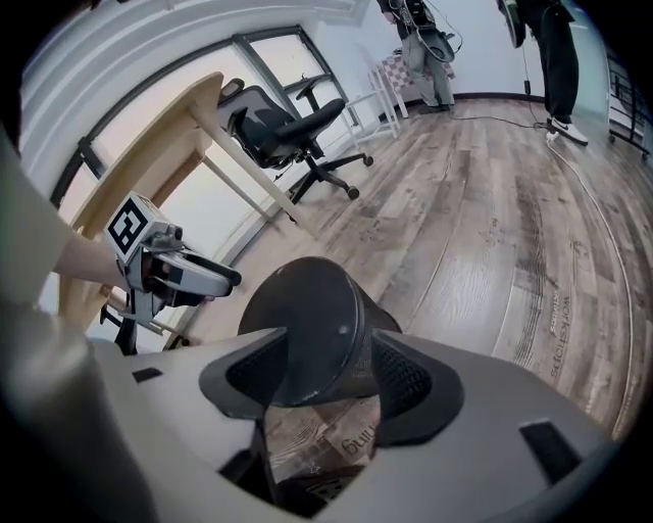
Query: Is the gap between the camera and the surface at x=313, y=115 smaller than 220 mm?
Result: No
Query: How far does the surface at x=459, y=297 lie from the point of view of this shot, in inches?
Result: Approximately 11.6 in
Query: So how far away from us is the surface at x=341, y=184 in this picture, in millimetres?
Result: Approximately 744 mm
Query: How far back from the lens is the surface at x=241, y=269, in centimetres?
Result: Approximately 95.8 cm
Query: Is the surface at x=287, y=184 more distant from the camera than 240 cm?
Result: No
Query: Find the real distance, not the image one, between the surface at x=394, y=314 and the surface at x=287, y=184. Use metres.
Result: Approximately 1.487 m
